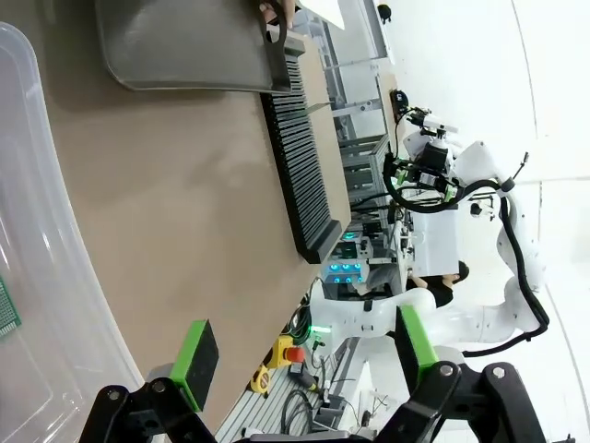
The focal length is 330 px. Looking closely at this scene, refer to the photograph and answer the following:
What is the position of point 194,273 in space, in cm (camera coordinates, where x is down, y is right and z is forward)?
(6.2, -13.2, 42.0)

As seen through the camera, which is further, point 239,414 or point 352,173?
point 352,173

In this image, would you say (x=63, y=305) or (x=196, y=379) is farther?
(x=63, y=305)

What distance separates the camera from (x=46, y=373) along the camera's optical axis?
0.22 meters

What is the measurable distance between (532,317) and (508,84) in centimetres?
366.8

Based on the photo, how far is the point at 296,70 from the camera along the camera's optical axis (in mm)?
719

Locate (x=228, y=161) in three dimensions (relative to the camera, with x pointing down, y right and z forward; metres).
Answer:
(-0.101, -0.103, 0.504)

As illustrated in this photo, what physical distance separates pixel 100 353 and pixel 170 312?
165mm

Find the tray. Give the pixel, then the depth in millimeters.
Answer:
(183,47), 400 millimeters

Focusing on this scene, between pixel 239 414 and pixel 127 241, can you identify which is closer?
pixel 127 241

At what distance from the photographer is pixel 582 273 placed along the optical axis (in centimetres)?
340.5

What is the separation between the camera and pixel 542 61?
2.81 meters

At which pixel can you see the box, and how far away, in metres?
[47, 231], 0.187 metres

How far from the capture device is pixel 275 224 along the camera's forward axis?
632 mm

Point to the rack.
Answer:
(300, 156)

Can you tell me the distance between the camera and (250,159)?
0.56 metres

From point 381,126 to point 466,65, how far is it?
1.37m

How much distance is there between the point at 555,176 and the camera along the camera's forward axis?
333.3cm

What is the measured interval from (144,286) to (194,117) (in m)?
0.24

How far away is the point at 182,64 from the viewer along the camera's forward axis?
39.9 centimetres
